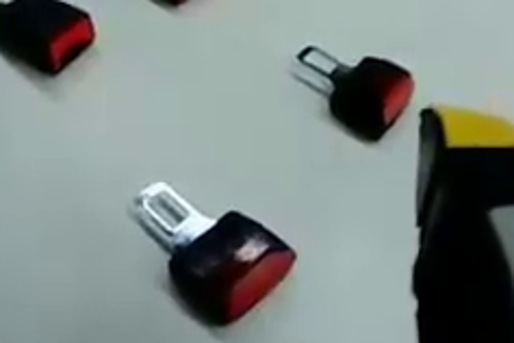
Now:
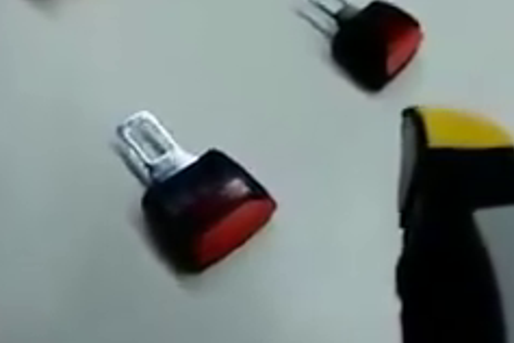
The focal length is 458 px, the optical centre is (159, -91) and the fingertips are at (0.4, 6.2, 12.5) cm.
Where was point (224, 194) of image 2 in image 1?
[246, 251]
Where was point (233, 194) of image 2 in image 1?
[254, 250]
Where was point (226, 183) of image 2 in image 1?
[246, 241]
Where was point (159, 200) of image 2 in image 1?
[184, 264]
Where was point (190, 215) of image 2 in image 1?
[216, 274]
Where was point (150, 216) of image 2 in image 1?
[177, 279]
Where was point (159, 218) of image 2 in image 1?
[186, 280]
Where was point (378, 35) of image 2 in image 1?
[373, 90]
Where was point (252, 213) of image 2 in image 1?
[274, 265]
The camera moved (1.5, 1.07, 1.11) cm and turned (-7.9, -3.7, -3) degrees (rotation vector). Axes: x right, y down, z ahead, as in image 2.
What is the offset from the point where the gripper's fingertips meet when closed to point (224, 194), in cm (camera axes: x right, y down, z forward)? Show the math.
Match in image 1: (246, 251)
Lens distortion: too large to triangulate
Estimated depth ≈ 17.1 cm
Right of the camera ≈ 2.8 cm
Down from the camera ≈ 12.4 cm
From the fingertips = (right, down, depth) - fingertips = (2.8, 12.4, 17.1) - (0.4, 6.2, 12.5) = (2.4, 6.2, 4.6) cm
Would closing now pinch that exact spot? no
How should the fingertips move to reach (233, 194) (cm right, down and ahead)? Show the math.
Match in image 1: (254, 250)
Lens distortion: too large to triangulate
Estimated depth ≈ 17.0 cm
Right of the camera ≈ 3.2 cm
Down from the camera ≈ 12.4 cm
From the fingertips = (right, down, depth) - fingertips = (3.2, 12.4, 17.0) - (0.4, 6.2, 12.5) = (2.8, 6.2, 4.5) cm
Would closing now pinch that exact spot? no
